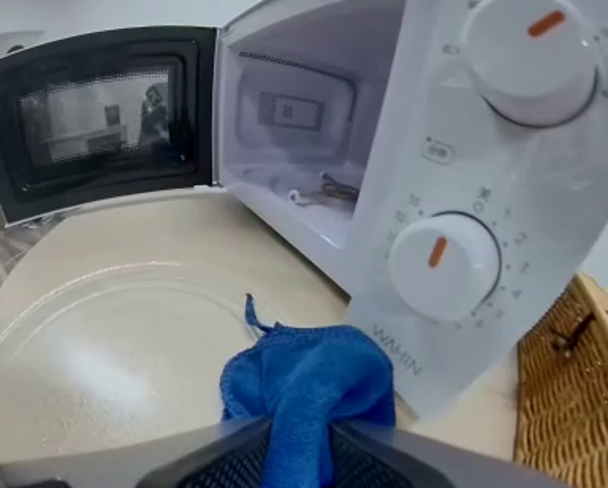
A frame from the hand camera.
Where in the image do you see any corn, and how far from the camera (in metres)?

I can't spot any corn.

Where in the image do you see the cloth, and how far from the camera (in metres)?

(309, 398), 0.087 meters

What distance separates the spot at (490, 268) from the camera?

0.069 meters

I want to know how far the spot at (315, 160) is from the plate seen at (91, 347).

0.461 meters

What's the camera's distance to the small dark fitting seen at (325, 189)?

0.358 meters

